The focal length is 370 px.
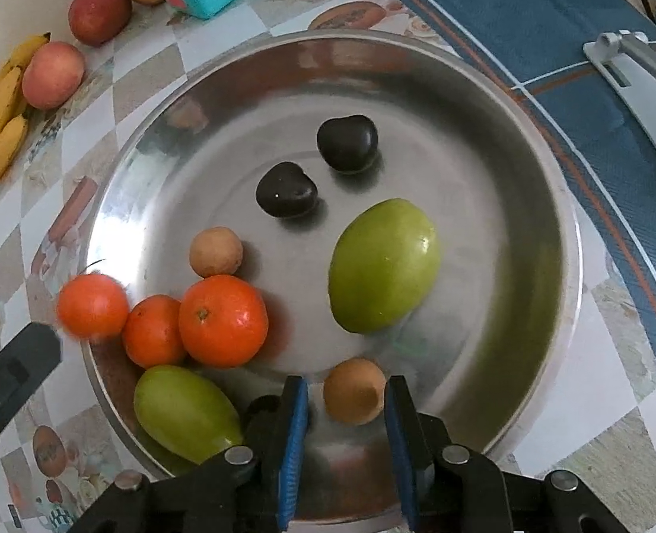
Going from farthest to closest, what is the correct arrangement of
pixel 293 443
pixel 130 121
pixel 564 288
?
pixel 130 121
pixel 564 288
pixel 293 443

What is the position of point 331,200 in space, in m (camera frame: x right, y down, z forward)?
(0.001, -0.032, 0.174)

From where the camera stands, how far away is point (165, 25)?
25.9 cm

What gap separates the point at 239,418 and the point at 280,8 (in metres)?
0.273

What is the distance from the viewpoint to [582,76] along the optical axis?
15.9 cm

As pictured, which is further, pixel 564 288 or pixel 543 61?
pixel 543 61

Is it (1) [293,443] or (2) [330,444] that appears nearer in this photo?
(1) [293,443]

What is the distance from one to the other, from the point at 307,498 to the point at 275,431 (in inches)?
2.67

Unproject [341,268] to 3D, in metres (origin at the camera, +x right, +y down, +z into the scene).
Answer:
(0.005, 0.001, 0.135)

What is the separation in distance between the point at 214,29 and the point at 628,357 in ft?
1.128

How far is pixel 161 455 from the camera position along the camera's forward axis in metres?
0.135

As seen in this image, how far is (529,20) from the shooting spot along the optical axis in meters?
0.177

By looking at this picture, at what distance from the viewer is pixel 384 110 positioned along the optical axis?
6.86 inches

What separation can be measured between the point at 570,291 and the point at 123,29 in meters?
0.444

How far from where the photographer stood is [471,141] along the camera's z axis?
0.494 feet

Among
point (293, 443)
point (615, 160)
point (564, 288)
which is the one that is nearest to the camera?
point (293, 443)

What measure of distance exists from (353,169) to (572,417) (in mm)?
151

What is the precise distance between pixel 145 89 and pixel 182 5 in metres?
0.087

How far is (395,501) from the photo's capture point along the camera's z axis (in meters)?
0.109

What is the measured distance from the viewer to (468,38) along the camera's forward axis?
0.594ft

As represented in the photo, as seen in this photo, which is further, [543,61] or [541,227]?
[543,61]

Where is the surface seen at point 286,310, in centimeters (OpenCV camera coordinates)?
(-1.9, 2.0, 16.7)

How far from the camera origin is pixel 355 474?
132mm
